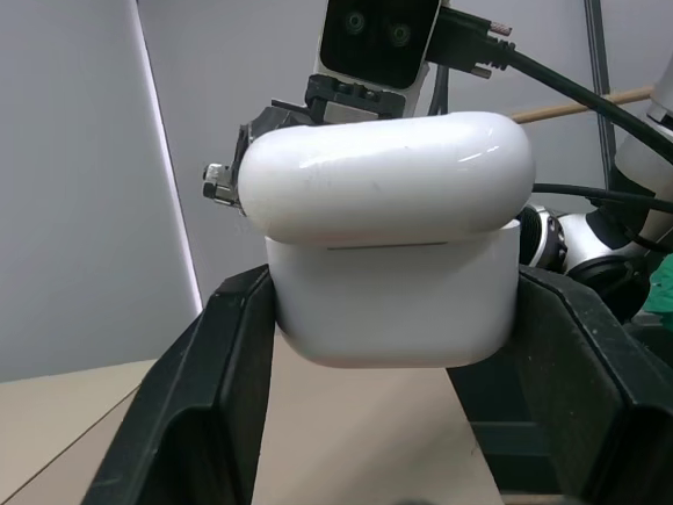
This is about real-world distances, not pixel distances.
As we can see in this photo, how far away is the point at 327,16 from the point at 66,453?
479 millimetres

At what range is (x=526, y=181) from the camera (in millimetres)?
73

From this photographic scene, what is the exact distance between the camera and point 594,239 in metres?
0.288

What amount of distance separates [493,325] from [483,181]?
0.030 metres

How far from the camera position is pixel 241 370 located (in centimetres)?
6.8

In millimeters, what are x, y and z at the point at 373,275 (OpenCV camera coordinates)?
(7, 4, 87)

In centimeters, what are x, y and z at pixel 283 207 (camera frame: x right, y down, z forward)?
(-0.9, -0.7, 7.5)

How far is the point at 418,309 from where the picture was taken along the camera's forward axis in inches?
3.47

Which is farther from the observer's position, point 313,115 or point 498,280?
point 313,115

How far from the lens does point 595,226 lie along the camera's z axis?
292 mm

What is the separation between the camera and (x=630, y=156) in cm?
27.7

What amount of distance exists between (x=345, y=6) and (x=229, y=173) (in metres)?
0.073

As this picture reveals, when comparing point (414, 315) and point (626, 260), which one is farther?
point (626, 260)

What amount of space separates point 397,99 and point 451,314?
10.0cm

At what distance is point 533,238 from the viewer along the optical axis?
287mm

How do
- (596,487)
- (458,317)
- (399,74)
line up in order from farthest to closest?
(399,74) → (458,317) → (596,487)

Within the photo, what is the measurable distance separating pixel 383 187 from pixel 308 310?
0.032 metres

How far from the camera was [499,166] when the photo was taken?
0.070 metres

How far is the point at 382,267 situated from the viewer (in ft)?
0.284

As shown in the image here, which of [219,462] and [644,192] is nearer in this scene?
[219,462]

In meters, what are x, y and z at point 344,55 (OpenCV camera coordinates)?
(0.003, -0.071, 0.165)

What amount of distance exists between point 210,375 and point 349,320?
0.034 meters

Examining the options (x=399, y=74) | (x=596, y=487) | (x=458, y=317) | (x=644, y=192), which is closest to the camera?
(x=596, y=487)
